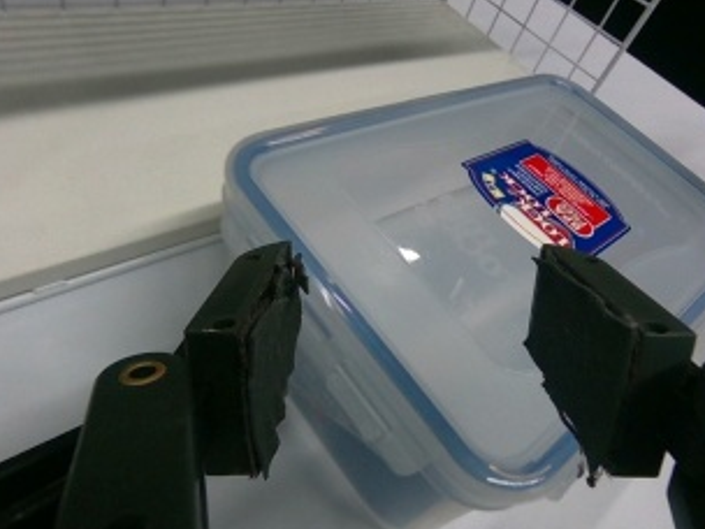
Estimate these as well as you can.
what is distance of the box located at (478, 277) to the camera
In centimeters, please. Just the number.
13.9
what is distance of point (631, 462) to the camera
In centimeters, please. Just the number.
7.5
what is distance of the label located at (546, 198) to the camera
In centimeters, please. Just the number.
17.0
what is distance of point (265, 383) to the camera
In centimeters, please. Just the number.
8.0
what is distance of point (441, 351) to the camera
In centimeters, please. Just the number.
12.1
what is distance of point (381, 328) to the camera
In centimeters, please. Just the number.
12.0
